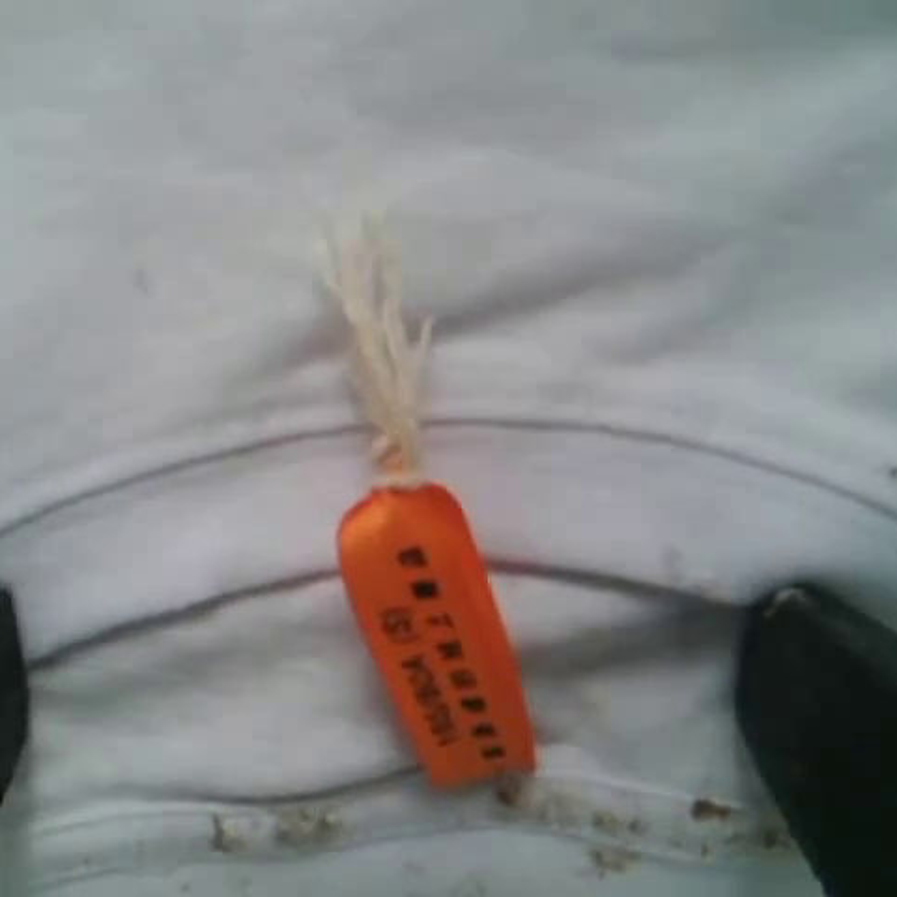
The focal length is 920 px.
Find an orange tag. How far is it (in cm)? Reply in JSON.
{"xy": [438, 638], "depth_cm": 10.2}
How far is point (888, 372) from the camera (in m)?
0.111
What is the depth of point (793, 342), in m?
0.110
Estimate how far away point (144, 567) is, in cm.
11.5
